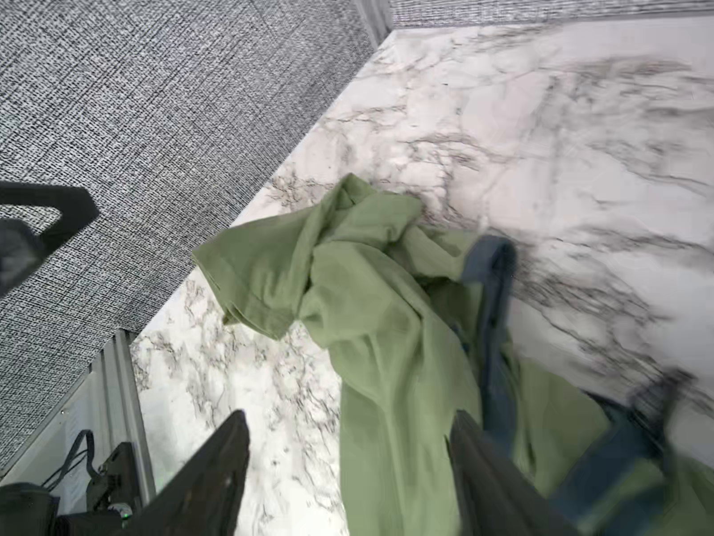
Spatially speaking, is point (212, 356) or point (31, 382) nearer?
point (212, 356)

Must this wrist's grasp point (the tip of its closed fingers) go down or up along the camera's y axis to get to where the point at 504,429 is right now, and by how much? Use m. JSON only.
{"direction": "down", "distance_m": 0.038}

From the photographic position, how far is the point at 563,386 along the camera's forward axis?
0.591ft

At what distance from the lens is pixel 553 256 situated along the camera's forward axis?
0.253m

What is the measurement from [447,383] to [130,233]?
0.536 metres

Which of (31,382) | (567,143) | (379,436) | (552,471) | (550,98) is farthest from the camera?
(31,382)

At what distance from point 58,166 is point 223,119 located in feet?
0.768

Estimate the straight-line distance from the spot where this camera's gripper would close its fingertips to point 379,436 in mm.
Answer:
146

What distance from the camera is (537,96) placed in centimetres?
32.9

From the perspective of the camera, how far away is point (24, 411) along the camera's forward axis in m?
0.499

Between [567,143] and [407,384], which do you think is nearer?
[407,384]

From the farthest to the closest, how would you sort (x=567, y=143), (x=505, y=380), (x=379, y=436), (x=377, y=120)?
(x=377, y=120) > (x=567, y=143) > (x=379, y=436) > (x=505, y=380)

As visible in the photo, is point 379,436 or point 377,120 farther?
point 377,120

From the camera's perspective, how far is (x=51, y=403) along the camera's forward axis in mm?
519

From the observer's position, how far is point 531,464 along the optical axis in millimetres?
167

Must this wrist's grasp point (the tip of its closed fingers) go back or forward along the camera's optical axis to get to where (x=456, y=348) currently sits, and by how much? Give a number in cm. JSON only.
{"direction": "forward", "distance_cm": 10.1}

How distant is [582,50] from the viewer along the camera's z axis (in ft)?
1.077

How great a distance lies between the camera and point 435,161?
1.172 feet

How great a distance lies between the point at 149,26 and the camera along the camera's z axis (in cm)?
39.4

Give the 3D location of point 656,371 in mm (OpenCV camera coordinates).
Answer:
(190, 61, 196)

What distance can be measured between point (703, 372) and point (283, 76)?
616 mm

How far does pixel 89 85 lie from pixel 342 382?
1.579ft

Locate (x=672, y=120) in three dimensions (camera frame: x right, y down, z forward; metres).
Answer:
(0.266, -0.116, 0.255)

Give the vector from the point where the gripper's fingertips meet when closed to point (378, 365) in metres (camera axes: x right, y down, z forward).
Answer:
(0.018, 0.020, 0.129)

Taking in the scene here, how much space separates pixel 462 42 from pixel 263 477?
0.568 m

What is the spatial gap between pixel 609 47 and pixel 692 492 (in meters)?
0.373

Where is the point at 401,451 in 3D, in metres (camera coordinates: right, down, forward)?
(0.027, 0.106, 0.189)
